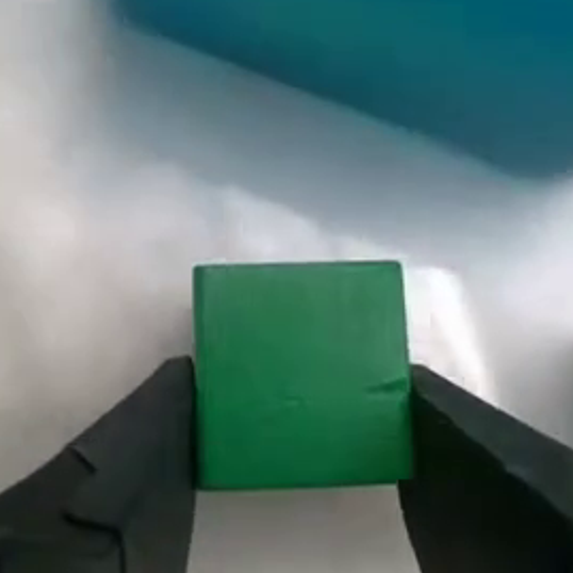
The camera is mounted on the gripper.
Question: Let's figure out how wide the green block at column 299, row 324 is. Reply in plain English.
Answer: The green block at column 299, row 324 is roughly 29 mm across.

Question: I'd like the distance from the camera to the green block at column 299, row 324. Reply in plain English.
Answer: The z-distance from the camera to the green block at column 299, row 324 is 95 mm.

